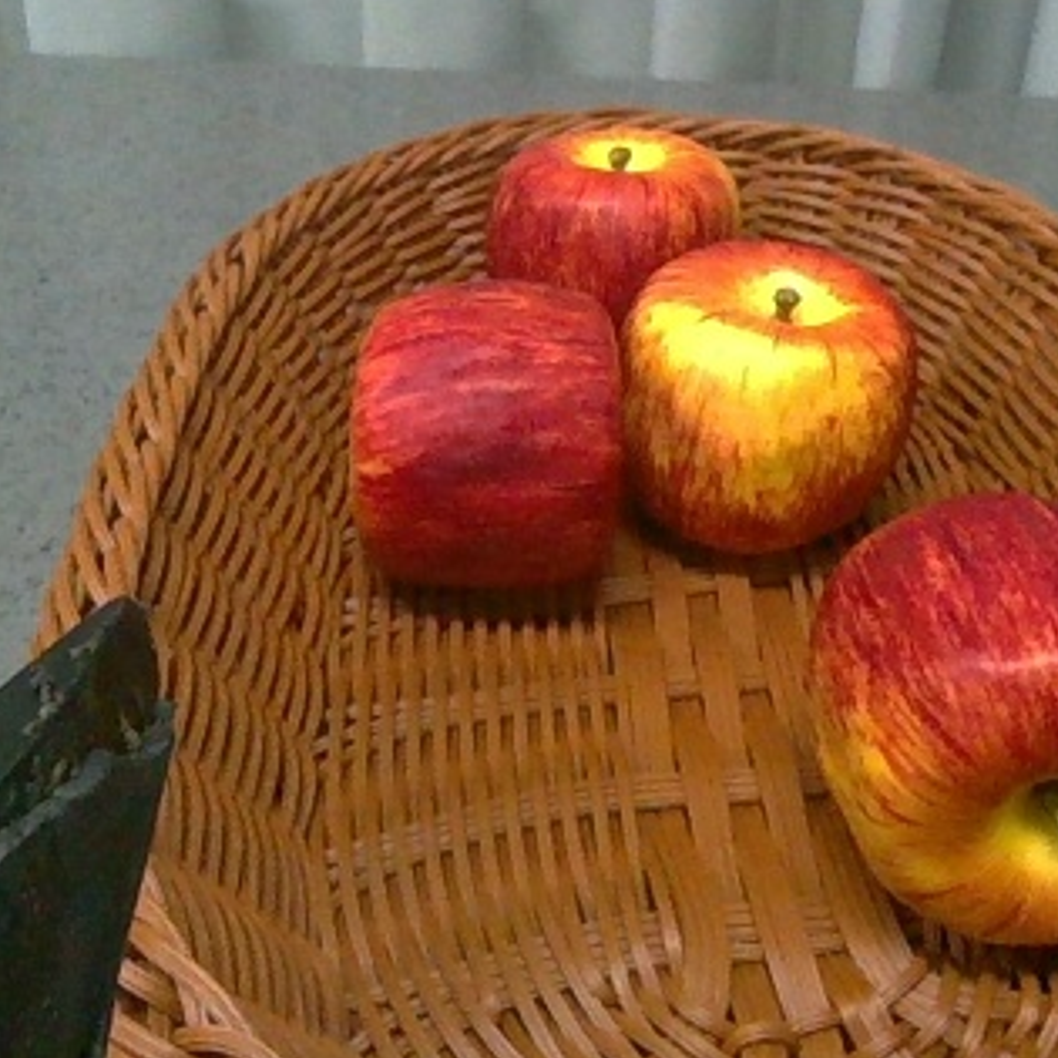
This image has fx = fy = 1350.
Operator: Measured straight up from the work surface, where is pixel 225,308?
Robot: 66mm
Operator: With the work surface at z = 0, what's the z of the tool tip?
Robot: 151mm
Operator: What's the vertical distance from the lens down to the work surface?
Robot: 220mm
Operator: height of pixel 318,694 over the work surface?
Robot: 16mm
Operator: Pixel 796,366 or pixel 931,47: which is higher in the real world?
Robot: Pixel 796,366
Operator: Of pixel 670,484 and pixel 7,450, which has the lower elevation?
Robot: Pixel 7,450
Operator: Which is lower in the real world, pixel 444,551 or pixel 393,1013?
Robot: Pixel 393,1013
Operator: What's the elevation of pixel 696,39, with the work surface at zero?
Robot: 17mm
